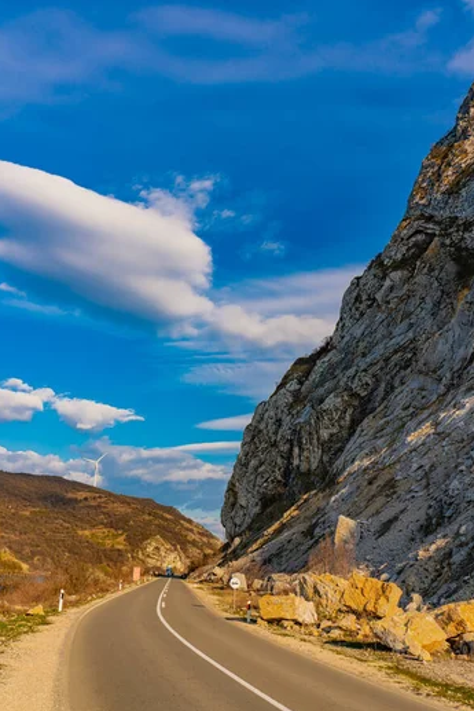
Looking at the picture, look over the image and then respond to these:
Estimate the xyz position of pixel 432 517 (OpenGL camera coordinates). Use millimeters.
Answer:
(9739, -8112, -27066)

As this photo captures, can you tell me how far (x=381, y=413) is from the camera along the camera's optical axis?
45009 mm

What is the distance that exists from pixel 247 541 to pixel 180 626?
4645 cm

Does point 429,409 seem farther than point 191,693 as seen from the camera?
Yes

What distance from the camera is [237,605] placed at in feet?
107

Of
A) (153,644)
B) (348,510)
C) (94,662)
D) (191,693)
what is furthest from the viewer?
(348,510)

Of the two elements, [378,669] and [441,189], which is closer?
[378,669]

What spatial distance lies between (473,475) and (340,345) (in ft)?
120

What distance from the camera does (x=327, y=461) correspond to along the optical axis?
5455 centimetres

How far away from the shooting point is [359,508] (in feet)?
114

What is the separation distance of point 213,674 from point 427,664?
19.8 ft

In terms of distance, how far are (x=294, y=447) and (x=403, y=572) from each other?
3856 centimetres

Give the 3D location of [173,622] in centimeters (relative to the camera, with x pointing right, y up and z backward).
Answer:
(-258, -1090, -2179)

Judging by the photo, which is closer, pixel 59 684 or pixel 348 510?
pixel 59 684

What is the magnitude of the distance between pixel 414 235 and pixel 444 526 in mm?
36807

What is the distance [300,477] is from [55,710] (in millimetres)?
53233

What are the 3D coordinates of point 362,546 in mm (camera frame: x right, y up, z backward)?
(6845, -10474, -29549)

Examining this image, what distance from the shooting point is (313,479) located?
56626 mm

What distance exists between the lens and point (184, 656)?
13.9m

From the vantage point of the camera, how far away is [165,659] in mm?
13446

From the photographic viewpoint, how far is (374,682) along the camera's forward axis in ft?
38.5

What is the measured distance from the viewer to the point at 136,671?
11.9m

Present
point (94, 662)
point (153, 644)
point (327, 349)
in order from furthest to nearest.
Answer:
point (327, 349), point (153, 644), point (94, 662)
